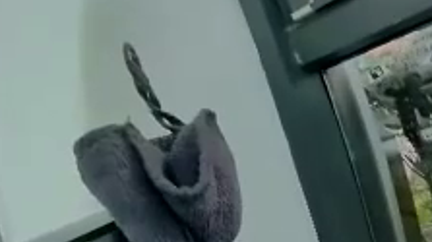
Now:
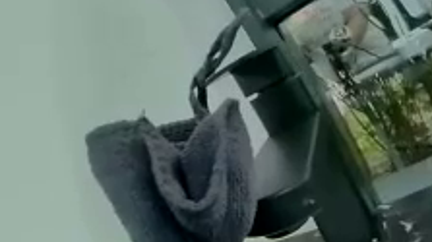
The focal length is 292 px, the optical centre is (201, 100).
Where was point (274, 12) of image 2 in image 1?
[321, 56]
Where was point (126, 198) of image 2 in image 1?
on the gripper
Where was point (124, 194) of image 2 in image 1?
on the gripper
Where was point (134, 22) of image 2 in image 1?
[105, 63]
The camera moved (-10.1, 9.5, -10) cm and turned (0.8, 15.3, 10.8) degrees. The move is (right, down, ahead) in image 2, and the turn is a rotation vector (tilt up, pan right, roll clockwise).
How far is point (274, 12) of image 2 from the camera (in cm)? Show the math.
In image 1: (321, 56)
Lens distortion: too large to triangulate
Estimated depth: about 56.5 cm
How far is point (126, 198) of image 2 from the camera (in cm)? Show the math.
In image 1: it moves with the camera, so can't triangulate
Estimated depth: about 9.1 cm
